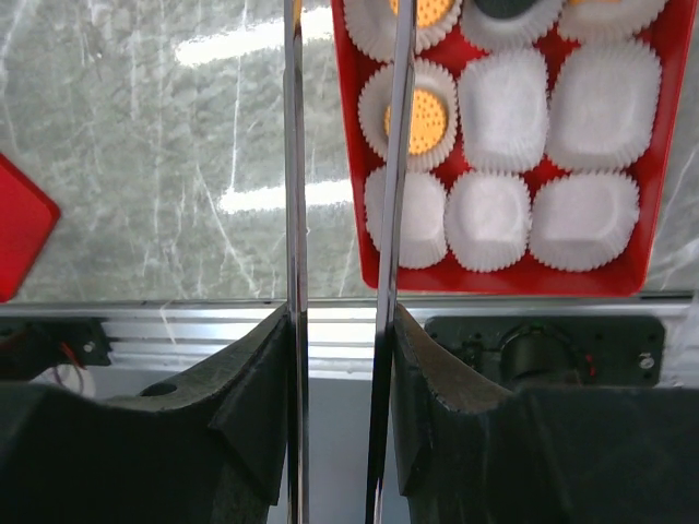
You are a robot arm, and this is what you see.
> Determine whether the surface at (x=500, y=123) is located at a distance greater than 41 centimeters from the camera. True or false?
false
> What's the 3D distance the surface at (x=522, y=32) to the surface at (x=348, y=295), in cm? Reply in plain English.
The distance is about 26.2 centimeters.
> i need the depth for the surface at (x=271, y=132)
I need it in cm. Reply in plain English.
About 37.4 centimeters from the camera.
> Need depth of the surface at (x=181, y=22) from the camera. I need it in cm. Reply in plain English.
Depth: 35.4 centimeters.
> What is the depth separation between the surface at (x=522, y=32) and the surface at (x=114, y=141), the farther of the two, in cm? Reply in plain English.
Around 13.8 centimeters, I think.
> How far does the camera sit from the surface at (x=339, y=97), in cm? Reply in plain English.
Maybe 34.7 centimeters.
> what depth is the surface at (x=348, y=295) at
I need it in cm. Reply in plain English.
The surface at (x=348, y=295) sits about 42.4 centimeters away.
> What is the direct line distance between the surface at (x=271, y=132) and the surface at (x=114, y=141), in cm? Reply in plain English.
Close to 17.1 centimeters.
